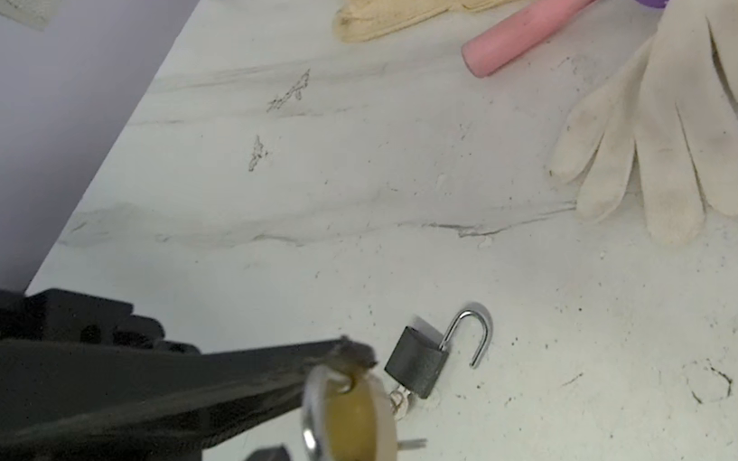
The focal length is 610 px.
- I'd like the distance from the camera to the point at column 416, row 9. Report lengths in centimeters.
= 45.5
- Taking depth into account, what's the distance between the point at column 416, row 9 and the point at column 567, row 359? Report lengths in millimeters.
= 264
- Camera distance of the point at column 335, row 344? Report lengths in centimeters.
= 14.4
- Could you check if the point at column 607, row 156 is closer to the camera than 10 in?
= No
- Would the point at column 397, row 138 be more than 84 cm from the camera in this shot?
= No
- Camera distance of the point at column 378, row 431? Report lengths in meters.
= 0.143
